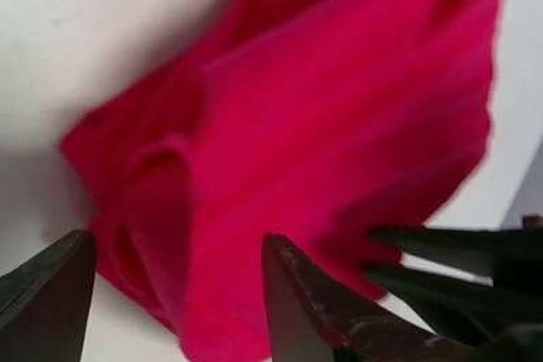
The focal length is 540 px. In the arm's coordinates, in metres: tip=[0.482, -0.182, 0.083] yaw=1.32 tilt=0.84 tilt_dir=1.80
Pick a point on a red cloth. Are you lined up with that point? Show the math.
Red cloth: at (324, 113)
Spot straight below the gripper: (112, 205)
Error right in the picture ≈ 0.086 m
Error up in the picture ≈ 0.010 m
Picture right, in the arm's axes = (cos(yaw), sin(yaw)) = (cos(1.32), sin(1.32)) = (0.248, 0.969)
Picture up, in the arm's axes = (-sin(yaw), cos(yaw)) = (-0.969, 0.248)
Move = error right × picture right + error up × picture up = 0.086 × (0.248, 0.969) + 0.010 × (-0.969, 0.248) = (0.012, 0.086) m
Goal = tip + move = (0.482, -0.182) + (0.012, 0.086) = (0.494, -0.096) m
Distance to move = √(0.012² + 0.086²) = 0.087 m
Lined up (within 0.02 m)? 0.087 ≥ 0.02, so no
